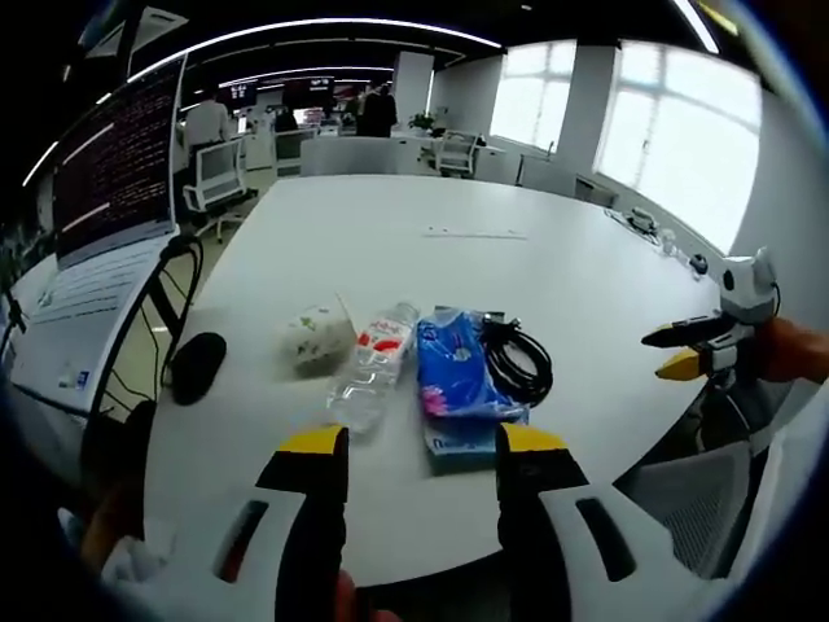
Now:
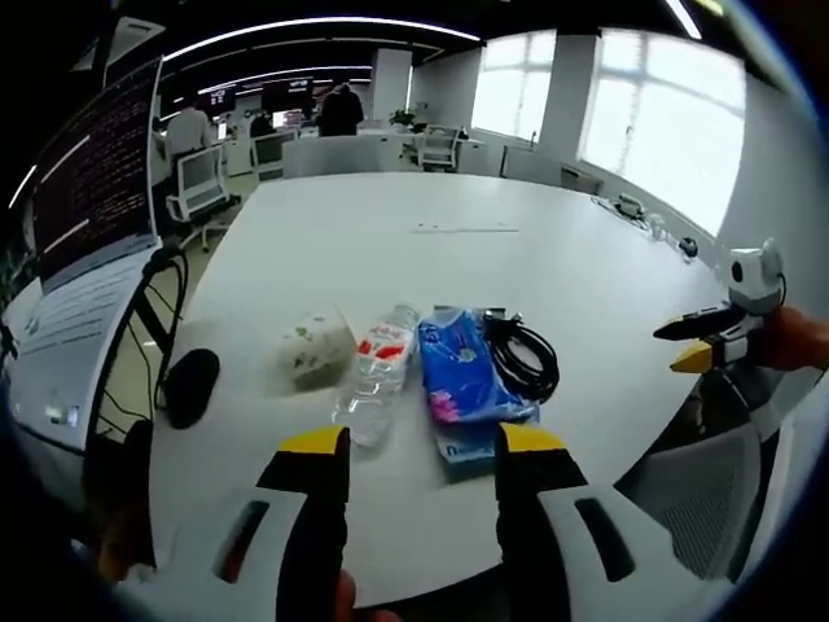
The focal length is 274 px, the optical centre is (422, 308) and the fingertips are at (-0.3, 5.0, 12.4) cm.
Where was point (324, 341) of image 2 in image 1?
[326, 332]
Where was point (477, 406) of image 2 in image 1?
[466, 402]
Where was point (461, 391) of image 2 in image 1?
[452, 388]
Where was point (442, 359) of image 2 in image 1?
[438, 357]
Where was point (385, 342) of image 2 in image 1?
[383, 336]
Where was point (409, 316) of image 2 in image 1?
[410, 314]
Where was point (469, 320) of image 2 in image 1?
[467, 321]
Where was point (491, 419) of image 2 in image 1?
[479, 416]
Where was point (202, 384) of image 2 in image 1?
[208, 365]
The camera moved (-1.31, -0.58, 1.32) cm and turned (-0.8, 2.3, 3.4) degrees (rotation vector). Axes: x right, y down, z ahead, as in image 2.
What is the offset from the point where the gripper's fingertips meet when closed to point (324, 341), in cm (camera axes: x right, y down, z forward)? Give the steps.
Match in image 1: (326, 332)
Lens distortion: small
Without the rotation = (326, 332) rotated by (0.8, -2.3, -3.4) degrees = (315, 335)
Parallax in x = 315 − 324 = -9 px, too small to triangulate
Depth ≈ 25.1 cm
Right of the camera ≈ -9.5 cm
Down from the camera ≈ 3.2 cm
Offset = (right, down, depth) − fingertips = (-9.5, 3.2, 25.1) − (-0.3, 5.0, 12.4) = (-9.2, -1.8, 12.7) cm
Is that point where the fingertips would close? no
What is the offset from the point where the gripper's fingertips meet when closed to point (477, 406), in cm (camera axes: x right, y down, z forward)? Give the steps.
Match in image 1: (466, 402)
Lens distortion: small
Without the rotation = (466, 402) rotated by (0.8, -2.3, -3.4) degrees = (460, 395)
Parallax in x = 460 − 477 = -17 px
Pixels from centre = 460 − 422 = 38 px
Depth = (focal length × move right − pixels from centre × move ahead) / parallax = (274 × (-1.31) − 38 × 1.32) / (-17) = (-358.94 − 50.16) / (-17) = -409.1 / (-17) = 24.1 cm
Right of the camera ≈ 5.1 cm
Down from the camera ≈ 9.2 cm
Offset = (right, down, depth) − fingertips = (5.1, 9.2, 24.1) − (-0.3, 5.0, 12.4) = (5.4, 4.2, 11.7) cm
Is that point where the fingertips would close? no
